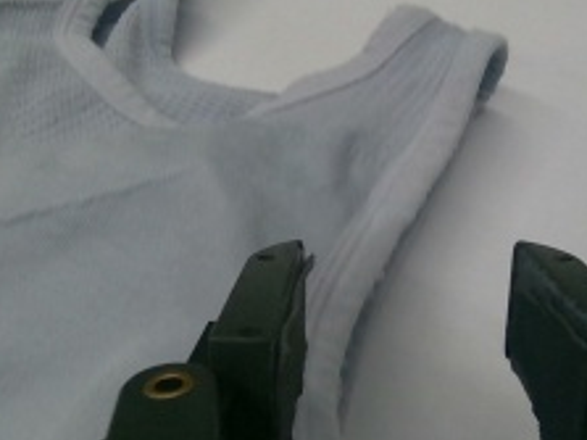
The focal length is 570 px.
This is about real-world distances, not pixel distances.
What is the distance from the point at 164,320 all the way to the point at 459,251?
9.2cm

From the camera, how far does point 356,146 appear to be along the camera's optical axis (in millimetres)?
188

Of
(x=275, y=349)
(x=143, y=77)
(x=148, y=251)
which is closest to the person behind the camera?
(x=275, y=349)

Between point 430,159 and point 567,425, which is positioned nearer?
point 567,425

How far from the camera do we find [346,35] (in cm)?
26.5

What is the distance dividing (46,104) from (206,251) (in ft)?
0.343

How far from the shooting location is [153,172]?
0.192 m

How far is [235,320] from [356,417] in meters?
0.086

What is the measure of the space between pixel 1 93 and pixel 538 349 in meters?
0.219

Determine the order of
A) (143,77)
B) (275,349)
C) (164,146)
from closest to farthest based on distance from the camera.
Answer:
1. (275,349)
2. (164,146)
3. (143,77)

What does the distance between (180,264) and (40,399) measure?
0.159ft

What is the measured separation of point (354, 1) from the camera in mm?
283

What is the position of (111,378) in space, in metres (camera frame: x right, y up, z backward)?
(-0.043, -0.038, -0.141)

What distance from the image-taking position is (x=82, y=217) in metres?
0.185

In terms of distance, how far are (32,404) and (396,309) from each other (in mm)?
98

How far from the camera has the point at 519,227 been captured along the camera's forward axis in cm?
18.3

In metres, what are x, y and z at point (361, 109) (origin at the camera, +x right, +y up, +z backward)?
(0.024, 0.037, -0.195)

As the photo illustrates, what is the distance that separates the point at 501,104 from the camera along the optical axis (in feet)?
0.733

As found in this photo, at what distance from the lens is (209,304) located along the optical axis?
0.152 metres

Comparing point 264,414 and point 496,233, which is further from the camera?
point 496,233

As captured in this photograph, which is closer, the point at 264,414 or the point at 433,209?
the point at 264,414

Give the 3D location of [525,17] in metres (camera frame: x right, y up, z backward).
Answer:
(0.109, 0.095, -0.261)

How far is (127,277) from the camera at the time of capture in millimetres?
169
